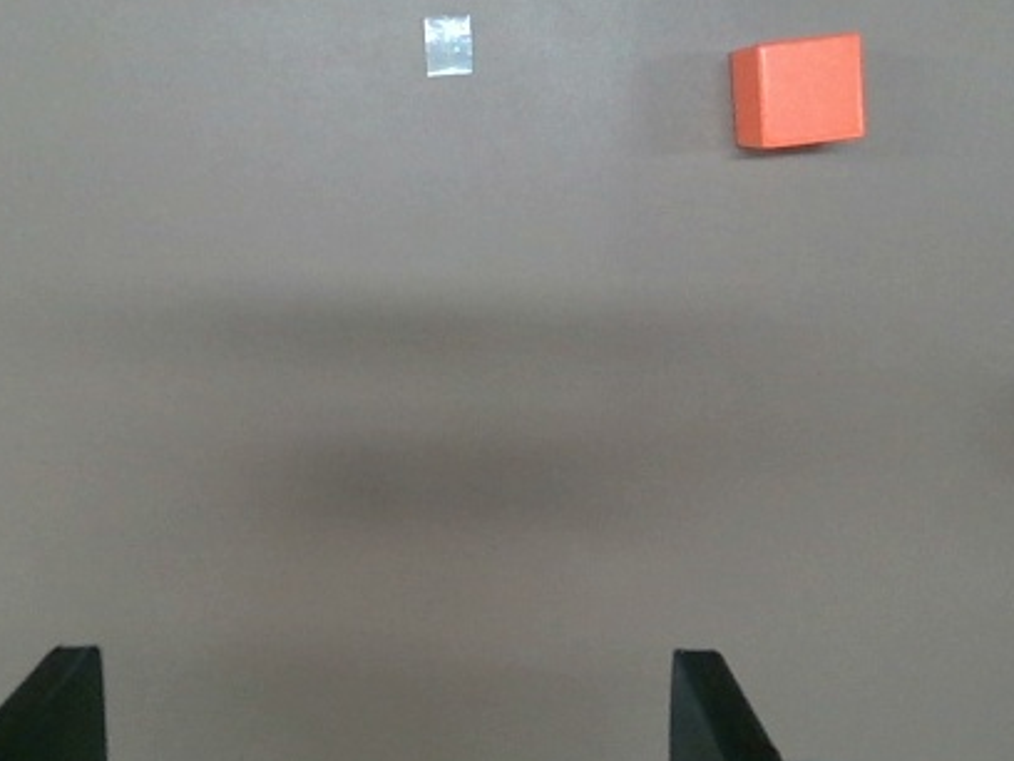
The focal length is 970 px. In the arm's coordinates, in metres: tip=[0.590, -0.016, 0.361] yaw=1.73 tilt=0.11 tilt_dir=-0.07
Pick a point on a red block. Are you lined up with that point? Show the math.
Red block: at (799, 85)
Spot straight below the gripper: (447, 289)
Gap right in the picture ≈ 0.170 m
Gap up in the picture ≈ 0.103 m
Picture right, in the arm's axes = (cos(yaw), sin(yaw)) = (cos(1.73), sin(1.73)) = (-0.159, 0.987)
Picture up, in the arm's axes = (-sin(yaw), cos(yaw)) = (-0.987, -0.159)
Move = gap right × picture right + gap up × picture up = 0.170 × (-0.159, 0.987) + 0.103 × (-0.987, -0.159) = (-0.129, 0.151) m
Target = tip + move = (0.590, -0.016) + (-0.129, 0.151) = (0.461, 0.135) m
Distance to move = √((-0.129)² + 0.151²) = 0.199 m
Lined up (within 0.02 m)? 0.199 ≥ 0.02, so no
